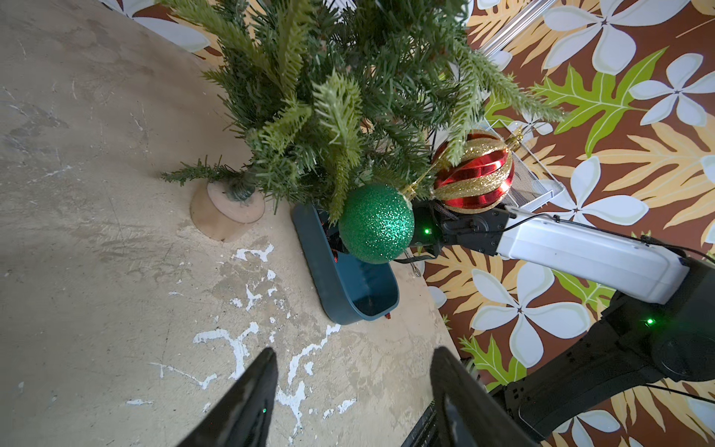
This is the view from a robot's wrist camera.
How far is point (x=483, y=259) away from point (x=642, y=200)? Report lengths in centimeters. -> About 35.6 cm apart.
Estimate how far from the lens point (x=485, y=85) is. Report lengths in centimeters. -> Maybe 18.5 cm.
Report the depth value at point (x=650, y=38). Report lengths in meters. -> 0.572 m.
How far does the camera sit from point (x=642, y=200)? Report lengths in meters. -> It's 0.557 m away.
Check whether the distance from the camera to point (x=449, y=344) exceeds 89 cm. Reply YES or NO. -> NO
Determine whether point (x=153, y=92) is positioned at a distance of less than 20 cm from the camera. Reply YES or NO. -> NO
